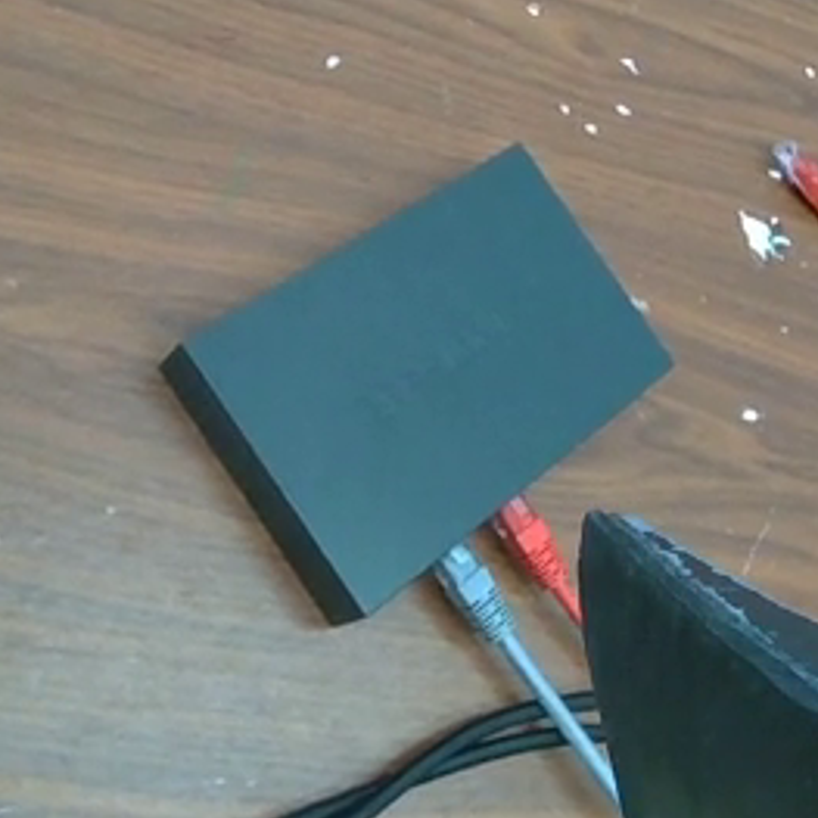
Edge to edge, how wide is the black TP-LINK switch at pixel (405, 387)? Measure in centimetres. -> 9.7 centimetres
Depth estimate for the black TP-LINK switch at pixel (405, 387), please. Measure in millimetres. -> 392 millimetres
